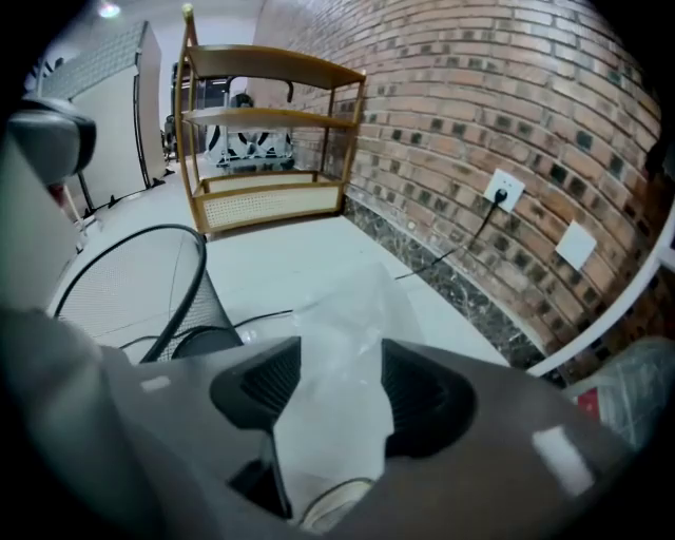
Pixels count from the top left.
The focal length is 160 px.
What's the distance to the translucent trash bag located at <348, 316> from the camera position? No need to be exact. The translucent trash bag located at <348, 316> has a depth from the camera of 41 cm.
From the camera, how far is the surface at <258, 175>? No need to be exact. The z-distance from the camera to the surface at <258, 175> is 72 cm.
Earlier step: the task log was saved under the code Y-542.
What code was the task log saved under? The task log was saved under the code Y-542.
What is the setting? Indoor room with a pale floor
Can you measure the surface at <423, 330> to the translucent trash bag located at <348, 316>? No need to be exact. The distance separating the surface at <423, 330> and the translucent trash bag located at <348, 316> is roughly 22 cm.
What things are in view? I can see a shelf, a mesh basket, translucent plastic, a wall outlet with a plug and cord, a brick wall and black gripper jaws.
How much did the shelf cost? I can't tell the shelf's price from the photo.
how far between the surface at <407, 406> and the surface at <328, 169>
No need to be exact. Taking depth into account, the surface at <407, 406> and the surface at <328, 169> are 105 cm apart.
